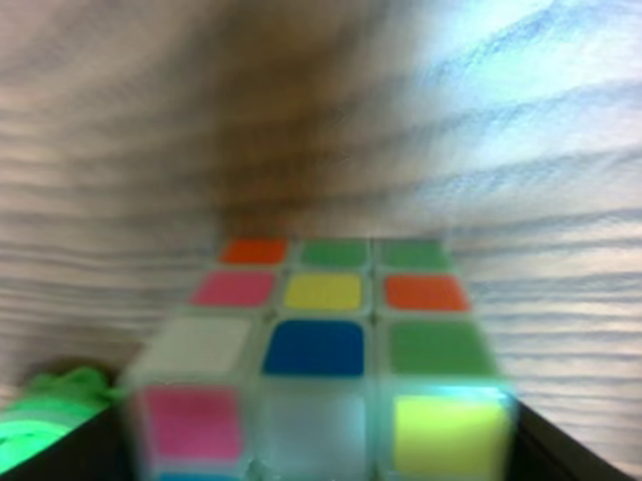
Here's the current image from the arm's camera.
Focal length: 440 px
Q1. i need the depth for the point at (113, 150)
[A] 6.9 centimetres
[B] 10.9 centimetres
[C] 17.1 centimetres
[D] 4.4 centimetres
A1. [B]

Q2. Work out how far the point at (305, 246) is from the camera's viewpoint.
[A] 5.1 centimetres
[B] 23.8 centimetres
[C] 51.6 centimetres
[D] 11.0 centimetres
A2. [D]

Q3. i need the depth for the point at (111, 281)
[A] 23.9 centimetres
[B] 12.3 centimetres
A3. [B]

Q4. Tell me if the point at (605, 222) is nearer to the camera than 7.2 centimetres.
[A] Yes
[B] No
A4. [B]

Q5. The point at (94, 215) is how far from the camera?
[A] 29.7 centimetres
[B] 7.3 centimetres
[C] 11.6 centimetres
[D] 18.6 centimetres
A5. [C]

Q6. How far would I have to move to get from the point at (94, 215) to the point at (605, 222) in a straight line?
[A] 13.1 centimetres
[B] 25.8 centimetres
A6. [A]

